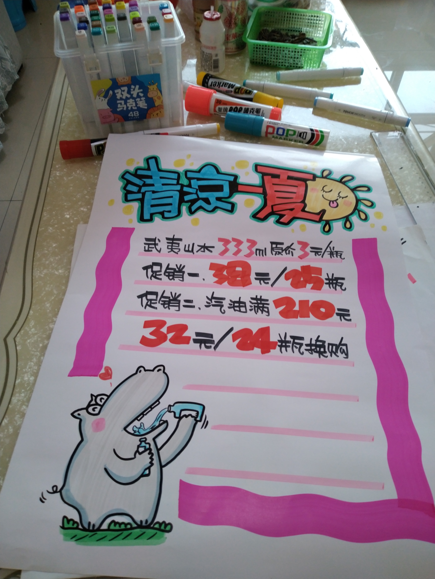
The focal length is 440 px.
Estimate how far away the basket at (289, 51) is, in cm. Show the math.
Edge pixels: (242, 37), (332, 37)
Real span across the view: about 16.6 cm
Span in the image = 332 - 242 = 90 px
Distance from the camera = focal length * real span / span in the image = 440 * 16.6 / 90 = 81.2 cm
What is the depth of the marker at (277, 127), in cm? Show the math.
Edge pixels: (225, 120), (328, 138)
Real span across the view: about 16.3 cm
Span in the image = sqrt((328 - 225)^2 + (138 - 120)^2) = 105 px
Distance from the camera = focal length * real span / span in the image = 440 * 16.3 / 105 = 68.3 cm
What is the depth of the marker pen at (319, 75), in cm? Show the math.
Edge pixels: (276, 76), (363, 72)
Real span across the view: about 15.6 cm
Span in the image = sqrt((363 - 276)^2 + (76 - 72)^2) = 87 px
Distance from the camera = focal length * real span / span in the image = 440 * 15.6 / 87 = 78.9 cm
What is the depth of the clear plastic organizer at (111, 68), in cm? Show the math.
Edge pixels: (120, 0), (120, 133)
Real span across the view: about 20.4 cm
Span in the image = 133 - 0 = 133 px
Distance from the camera = focal length * real span / span in the image = 440 * 20.4 / 133 = 67.5 cm
